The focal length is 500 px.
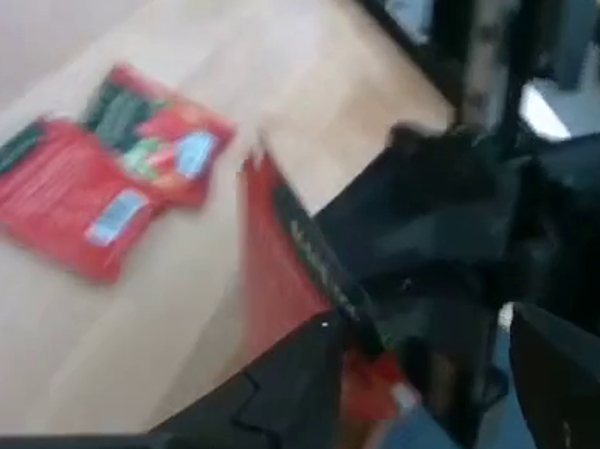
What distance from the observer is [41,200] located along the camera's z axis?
0.815ft

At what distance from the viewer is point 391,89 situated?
0.445m

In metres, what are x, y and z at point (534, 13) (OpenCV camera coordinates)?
(0.065, -0.059, 0.132)

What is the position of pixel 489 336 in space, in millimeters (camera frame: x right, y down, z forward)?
(58, 35, 147)

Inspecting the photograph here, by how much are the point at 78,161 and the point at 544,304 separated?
0.741 ft

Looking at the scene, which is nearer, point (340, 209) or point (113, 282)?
point (340, 209)

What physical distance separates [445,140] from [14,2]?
0.245 meters

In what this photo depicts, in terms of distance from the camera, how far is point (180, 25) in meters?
0.337

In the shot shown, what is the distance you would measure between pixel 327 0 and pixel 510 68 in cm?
33.3

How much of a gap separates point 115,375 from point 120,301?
3.5 centimetres

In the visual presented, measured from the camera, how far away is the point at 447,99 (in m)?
0.489

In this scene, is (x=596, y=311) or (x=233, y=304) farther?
(x=233, y=304)

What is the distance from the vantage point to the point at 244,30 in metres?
0.368

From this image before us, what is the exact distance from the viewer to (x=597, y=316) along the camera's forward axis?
0.438 feet

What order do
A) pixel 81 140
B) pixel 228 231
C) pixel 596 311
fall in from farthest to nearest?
pixel 228 231, pixel 81 140, pixel 596 311

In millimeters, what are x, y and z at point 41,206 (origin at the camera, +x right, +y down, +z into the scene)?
(-116, -8, 247)

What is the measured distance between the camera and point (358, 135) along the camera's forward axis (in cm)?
40.0

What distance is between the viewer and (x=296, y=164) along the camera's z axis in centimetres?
35.3

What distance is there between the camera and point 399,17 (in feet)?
1.492

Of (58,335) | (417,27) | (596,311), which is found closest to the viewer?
(596,311)

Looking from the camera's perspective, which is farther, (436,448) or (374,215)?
(436,448)

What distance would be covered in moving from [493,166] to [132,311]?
192 mm

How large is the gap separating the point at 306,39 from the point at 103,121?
0.609ft
